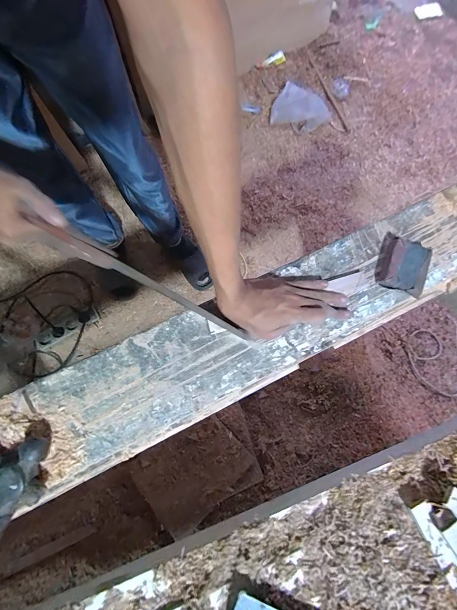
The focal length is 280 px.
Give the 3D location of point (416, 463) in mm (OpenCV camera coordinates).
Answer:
(231, 195, 345)

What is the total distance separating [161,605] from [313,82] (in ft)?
5.92

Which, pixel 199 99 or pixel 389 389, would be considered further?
pixel 389 389

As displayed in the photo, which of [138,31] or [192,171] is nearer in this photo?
[138,31]

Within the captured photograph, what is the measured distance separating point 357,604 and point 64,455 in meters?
0.36

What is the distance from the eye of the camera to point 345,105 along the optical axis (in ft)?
4.21

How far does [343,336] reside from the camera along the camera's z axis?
38.3cm

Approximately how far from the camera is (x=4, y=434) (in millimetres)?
327

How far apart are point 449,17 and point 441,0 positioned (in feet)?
0.30

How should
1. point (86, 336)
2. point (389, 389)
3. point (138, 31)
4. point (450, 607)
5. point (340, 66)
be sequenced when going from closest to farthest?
1. point (138, 31)
2. point (450, 607)
3. point (389, 389)
4. point (86, 336)
5. point (340, 66)

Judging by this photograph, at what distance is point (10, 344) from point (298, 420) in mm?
932

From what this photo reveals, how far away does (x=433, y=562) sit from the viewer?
0.980 feet

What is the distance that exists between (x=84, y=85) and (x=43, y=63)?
5.6 centimetres

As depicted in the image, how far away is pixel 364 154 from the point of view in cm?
119.9

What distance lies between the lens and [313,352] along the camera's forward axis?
0.37 meters

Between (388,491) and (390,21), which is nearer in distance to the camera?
(388,491)

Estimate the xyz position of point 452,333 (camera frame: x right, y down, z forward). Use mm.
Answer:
(763, 98, 955)

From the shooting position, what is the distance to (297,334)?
0.38 metres

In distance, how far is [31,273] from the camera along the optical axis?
0.97 m

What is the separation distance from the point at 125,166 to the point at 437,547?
76.0 cm

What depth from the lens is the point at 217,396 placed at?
0.36 meters

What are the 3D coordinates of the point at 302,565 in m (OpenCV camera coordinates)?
(0.082, 0.288, 0.311)

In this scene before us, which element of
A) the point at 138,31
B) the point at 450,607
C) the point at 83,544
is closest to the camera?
the point at 138,31
